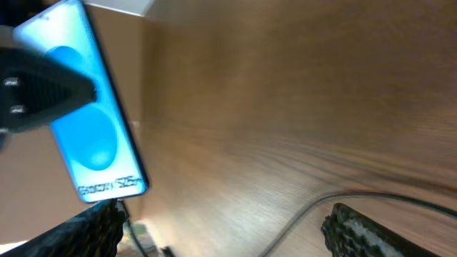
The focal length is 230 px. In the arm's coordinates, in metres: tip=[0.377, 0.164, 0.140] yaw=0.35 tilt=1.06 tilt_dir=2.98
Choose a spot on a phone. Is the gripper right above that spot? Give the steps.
Phone: at (93, 133)
Spot straight below the gripper: (393, 175)
Gap right in the picture ≈ -0.130 m
Gap up in the picture ≈ 0.031 m
Picture right, in the arm's axes = (cos(yaw), sin(yaw)) = (cos(0.35), sin(0.35)) = (0.939, 0.343)
Picture up, in the arm's axes = (-sin(yaw), cos(yaw)) = (-0.343, 0.939)
Move = gap right × picture right + gap up × picture up = -0.130 × (0.939, 0.343) + 0.031 × (-0.343, 0.939) = (-0.133, -0.015) m
Goal = tip + move = (0.377, 0.164) + (-0.133, -0.015) = (0.244, 0.149) m
Distance to move = √((-0.133)² + (-0.015)²) = 0.134 m
Lined up (within 0.02 m)? 0.134 ≥ 0.02, so no
